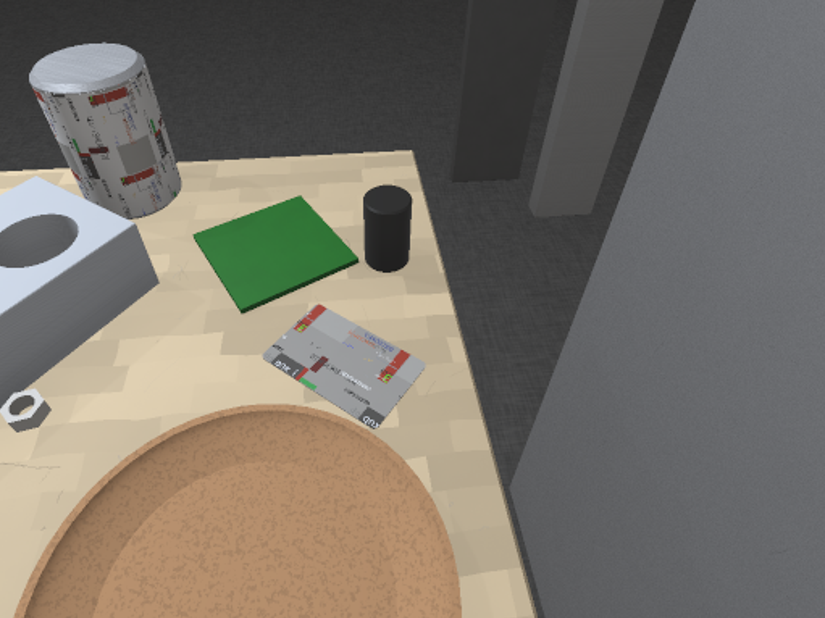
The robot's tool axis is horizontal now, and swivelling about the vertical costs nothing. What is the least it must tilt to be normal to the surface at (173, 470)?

64 degrees

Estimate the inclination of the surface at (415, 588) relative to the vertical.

65 degrees

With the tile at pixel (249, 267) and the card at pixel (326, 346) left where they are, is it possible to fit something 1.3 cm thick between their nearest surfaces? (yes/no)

Yes

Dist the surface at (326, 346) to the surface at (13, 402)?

17.3 cm

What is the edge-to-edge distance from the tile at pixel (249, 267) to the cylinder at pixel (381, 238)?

0.5 cm

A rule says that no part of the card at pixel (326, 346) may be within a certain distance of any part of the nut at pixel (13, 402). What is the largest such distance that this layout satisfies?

11.8 cm

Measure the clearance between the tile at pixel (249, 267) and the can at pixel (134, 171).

4.6 cm

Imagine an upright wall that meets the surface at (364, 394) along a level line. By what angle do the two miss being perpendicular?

0 degrees

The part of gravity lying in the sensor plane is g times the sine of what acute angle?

42 degrees

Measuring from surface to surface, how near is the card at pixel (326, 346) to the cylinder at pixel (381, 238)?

4.7 cm

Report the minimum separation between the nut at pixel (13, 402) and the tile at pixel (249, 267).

11.7 cm

